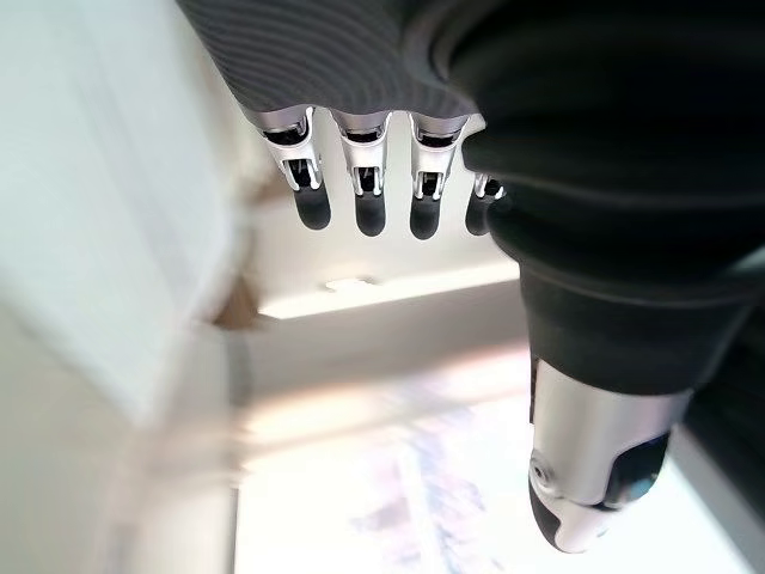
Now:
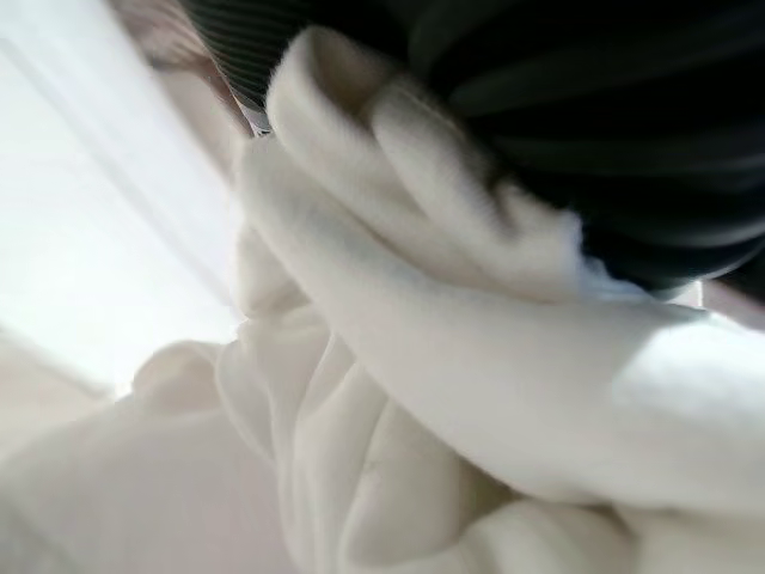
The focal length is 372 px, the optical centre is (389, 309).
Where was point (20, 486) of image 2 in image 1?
out of view
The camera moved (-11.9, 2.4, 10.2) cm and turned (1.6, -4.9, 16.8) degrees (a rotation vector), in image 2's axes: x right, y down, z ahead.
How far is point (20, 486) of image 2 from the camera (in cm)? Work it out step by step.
Same point in image 1: out of view, so can't triangulate
Estimated depth: about 15.3 cm
